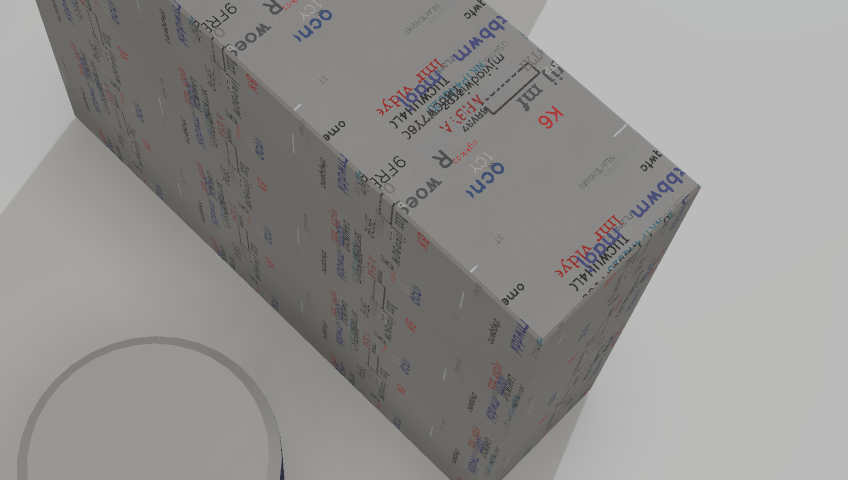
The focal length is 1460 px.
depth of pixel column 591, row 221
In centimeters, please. 36.1
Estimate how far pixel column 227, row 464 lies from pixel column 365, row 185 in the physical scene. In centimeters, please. 14.5
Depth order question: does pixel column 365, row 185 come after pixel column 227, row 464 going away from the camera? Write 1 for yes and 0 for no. 0
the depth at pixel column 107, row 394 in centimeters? 47.8
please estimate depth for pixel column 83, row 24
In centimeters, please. 45.7
